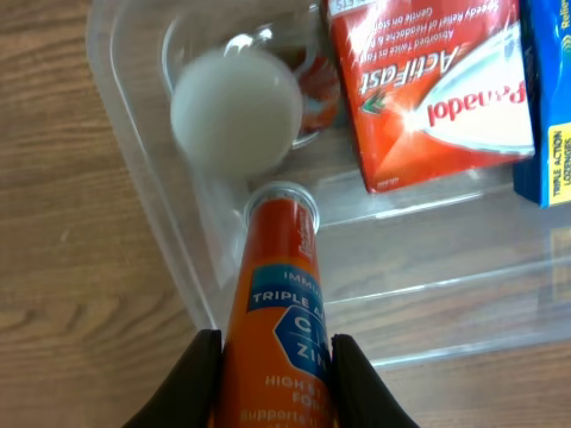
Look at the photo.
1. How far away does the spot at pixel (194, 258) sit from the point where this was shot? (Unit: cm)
Approx. 23.5 centimeters.
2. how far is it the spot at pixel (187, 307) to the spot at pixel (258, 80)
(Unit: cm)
Approx. 16.3 centimeters.
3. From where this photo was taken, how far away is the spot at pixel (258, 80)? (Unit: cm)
Approx. 14.1 centimeters.
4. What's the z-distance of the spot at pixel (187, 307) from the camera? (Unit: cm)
Approx. 24.9 centimeters.
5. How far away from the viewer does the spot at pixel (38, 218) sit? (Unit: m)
Approx. 0.231 meters.
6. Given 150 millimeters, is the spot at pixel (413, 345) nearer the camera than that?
No.
